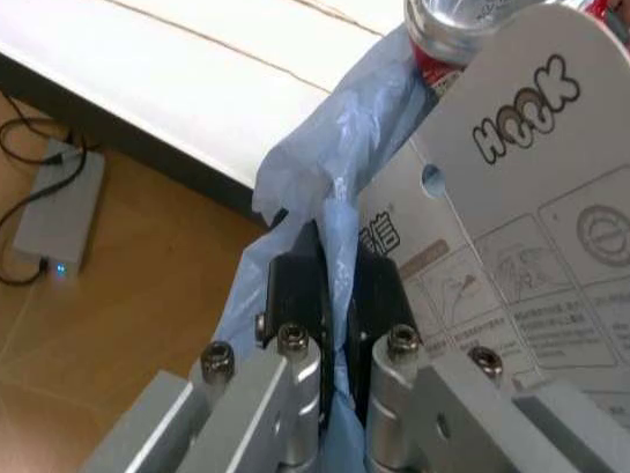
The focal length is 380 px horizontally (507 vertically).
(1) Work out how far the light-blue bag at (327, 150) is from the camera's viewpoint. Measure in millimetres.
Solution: Approximately 130mm.
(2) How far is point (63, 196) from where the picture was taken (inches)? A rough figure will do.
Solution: Around 35in.
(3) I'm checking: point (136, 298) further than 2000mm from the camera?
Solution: no
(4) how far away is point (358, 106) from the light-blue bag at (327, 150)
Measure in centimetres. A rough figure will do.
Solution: ~2cm
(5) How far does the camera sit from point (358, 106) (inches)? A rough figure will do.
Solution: Depth: 5in.
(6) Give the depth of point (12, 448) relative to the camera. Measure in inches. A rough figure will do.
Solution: 28in.
